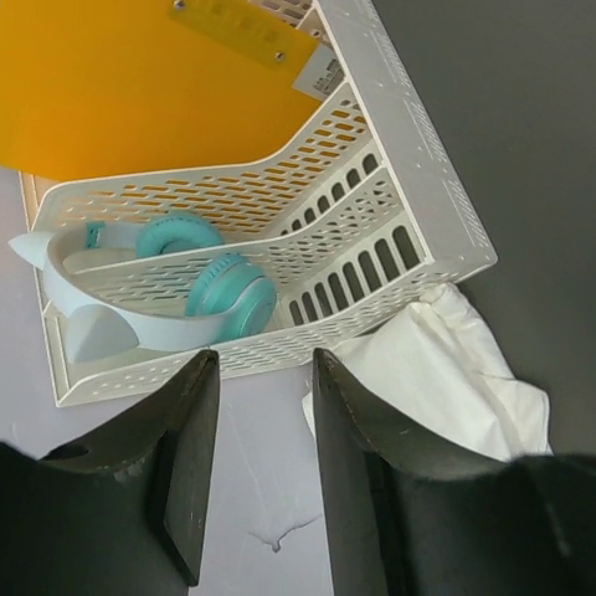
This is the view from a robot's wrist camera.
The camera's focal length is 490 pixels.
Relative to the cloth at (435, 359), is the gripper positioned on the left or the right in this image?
left
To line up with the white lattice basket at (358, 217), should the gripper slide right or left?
right
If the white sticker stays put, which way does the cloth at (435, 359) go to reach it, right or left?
left
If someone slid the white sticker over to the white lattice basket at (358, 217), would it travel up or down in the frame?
down
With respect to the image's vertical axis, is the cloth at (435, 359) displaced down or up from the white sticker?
down
